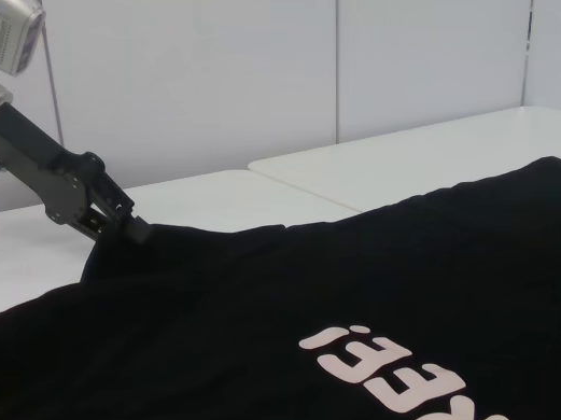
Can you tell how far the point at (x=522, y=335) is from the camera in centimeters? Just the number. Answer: 42.8
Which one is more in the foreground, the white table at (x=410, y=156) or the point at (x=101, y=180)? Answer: point at (x=101, y=180)
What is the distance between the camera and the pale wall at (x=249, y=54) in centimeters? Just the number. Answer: 88.0
